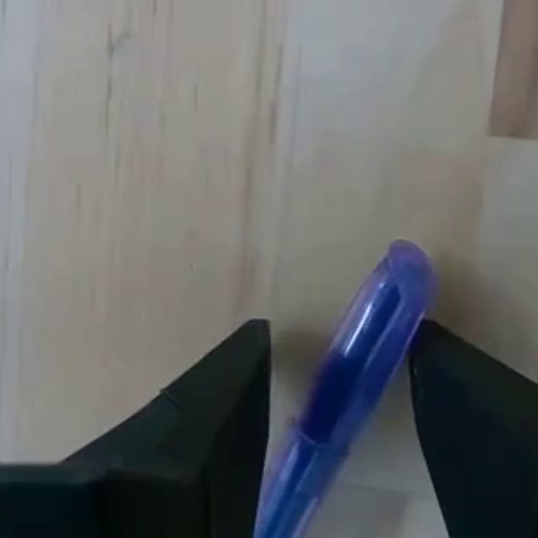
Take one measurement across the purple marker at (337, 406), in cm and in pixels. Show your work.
Real size ≈ 1.1 cm
Opposite edges: (310, 393), (365, 421)
Apparent size = √((365 − 310)² + (421 − 393)²) = 62 px
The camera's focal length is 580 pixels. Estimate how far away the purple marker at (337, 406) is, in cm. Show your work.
Depth = focal length × real size ÷ apparent size = 580 × 1.1 ÷ 62 = 10.3 cm
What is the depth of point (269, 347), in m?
0.099
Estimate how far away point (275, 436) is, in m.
0.105
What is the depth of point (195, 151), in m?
0.104
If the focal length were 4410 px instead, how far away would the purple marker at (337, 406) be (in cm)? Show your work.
Depth = focal length × real size ÷ apparent size = 4410 × 1.1 ÷ 62 = 78.2 cm
